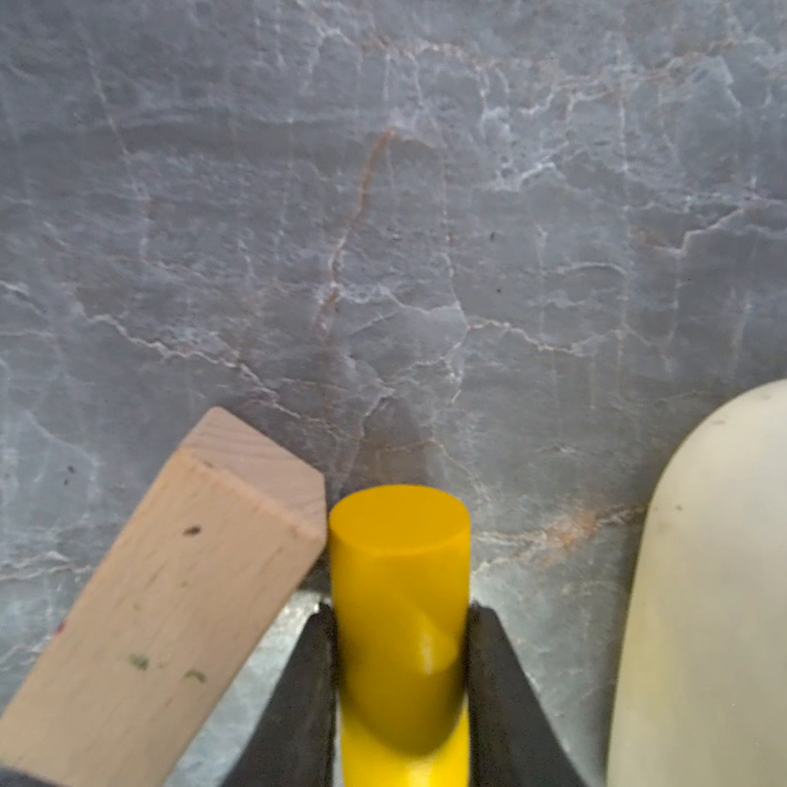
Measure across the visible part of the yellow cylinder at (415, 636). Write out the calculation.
Actual size ≈ 2.4 cm
Edges: (338, 636), (464, 636)
Apparent size = 464 − 338 = 126 px
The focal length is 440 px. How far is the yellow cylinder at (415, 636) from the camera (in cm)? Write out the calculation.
Depth = focal length × actual size / apparent size = 440 × 2.4 / 126 = 8.4 cm
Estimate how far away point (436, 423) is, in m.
0.11
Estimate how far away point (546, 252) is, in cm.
10.5
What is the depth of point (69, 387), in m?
0.09
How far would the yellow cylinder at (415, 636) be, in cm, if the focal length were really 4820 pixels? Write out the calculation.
Depth = focal length × actual size / apparent size = 4820 × 2.4 / 126 = 91.8 cm
